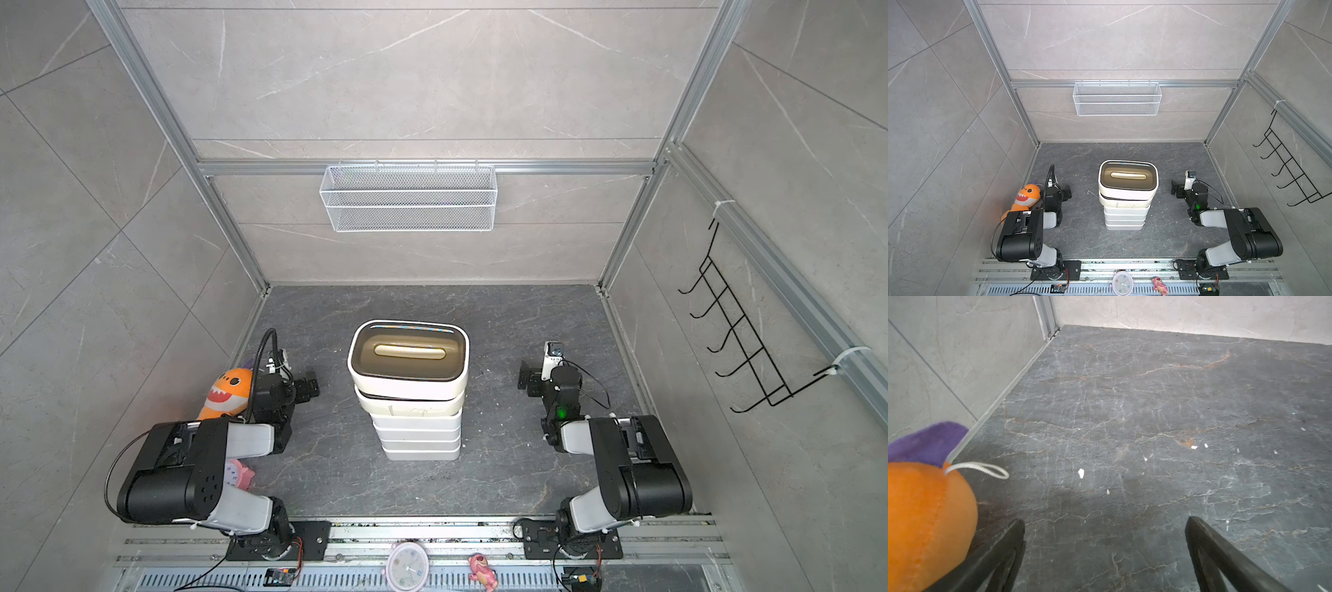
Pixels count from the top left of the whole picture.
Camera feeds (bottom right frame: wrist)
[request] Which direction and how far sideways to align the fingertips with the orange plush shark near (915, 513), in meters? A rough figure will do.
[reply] Left 0.10 m
